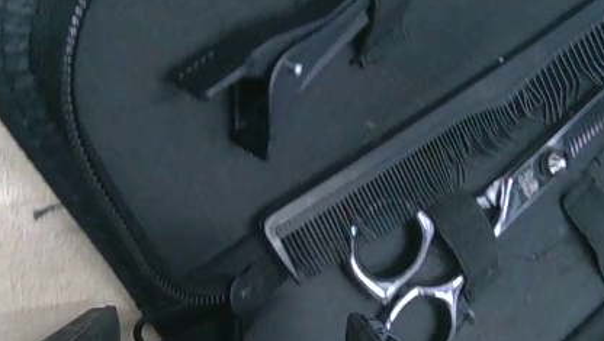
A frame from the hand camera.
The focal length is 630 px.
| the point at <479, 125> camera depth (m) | 0.185 |
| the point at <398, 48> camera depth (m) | 0.169 |
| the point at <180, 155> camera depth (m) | 0.145 |
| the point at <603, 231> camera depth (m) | 0.214 |
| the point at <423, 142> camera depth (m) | 0.176 |
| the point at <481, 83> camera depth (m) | 0.183 |
